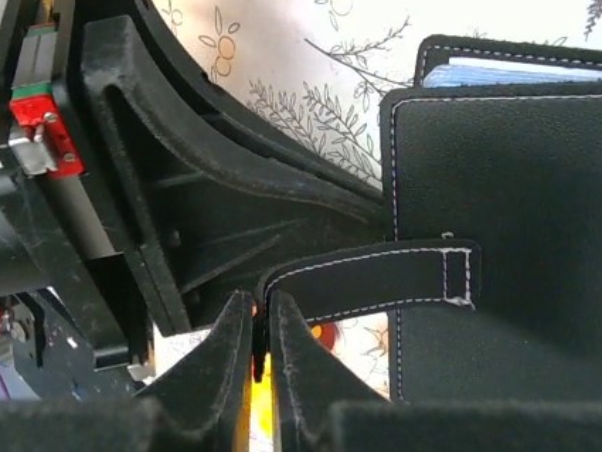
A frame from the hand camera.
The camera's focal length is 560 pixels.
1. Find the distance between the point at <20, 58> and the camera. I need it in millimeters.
It's 110 mm away.
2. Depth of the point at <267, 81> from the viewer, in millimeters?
Around 220 mm.
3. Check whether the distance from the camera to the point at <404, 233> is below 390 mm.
Yes
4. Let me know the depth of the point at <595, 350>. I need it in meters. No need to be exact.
That's 0.15 m.
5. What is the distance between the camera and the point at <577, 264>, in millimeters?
It's 148 mm away.
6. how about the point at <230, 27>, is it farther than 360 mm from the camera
No
